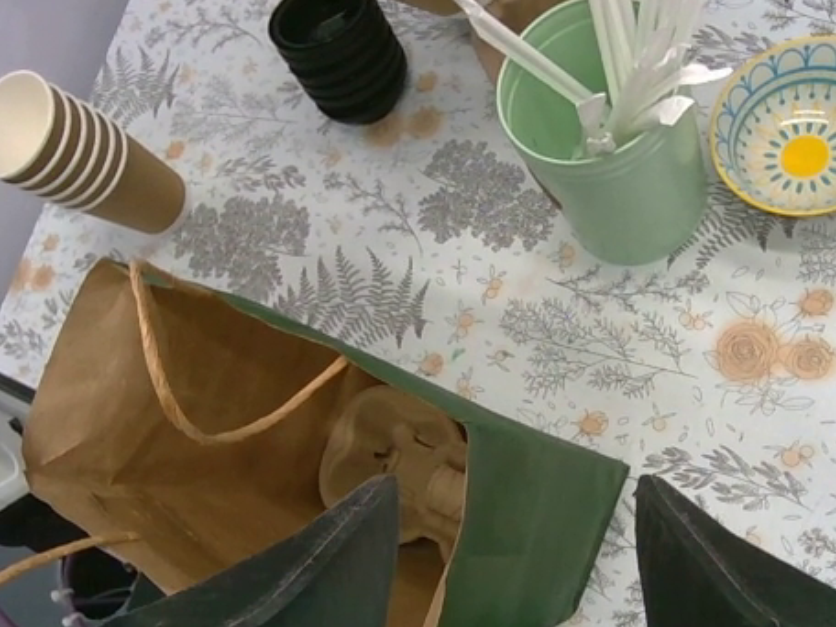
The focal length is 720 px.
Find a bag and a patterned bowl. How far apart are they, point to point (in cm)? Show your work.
Bag: pixel (213, 461), depth ≈ 42.5 cm
Patterned bowl: pixel (811, 131), depth ≈ 49.4 cm
Difference in the image plane ≈ 44.2 cm
Depth difference = 49.4 - 42.5 = 6.9 cm
Distance = √(difference in the image plane² + depth difference²) = √(44.2² + 6.9²) = 44.7 cm
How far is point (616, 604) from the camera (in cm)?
49.3
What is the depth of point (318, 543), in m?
0.10
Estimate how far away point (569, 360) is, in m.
0.53
